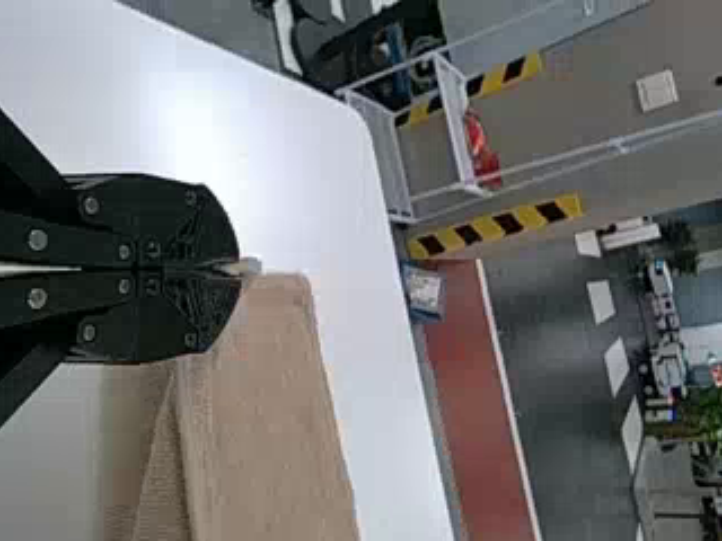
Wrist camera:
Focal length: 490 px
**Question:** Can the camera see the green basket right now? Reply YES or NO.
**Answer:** NO

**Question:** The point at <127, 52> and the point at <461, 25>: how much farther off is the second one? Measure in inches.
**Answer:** 70.8 inches

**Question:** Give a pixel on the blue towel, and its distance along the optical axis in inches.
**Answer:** no blue towel visible

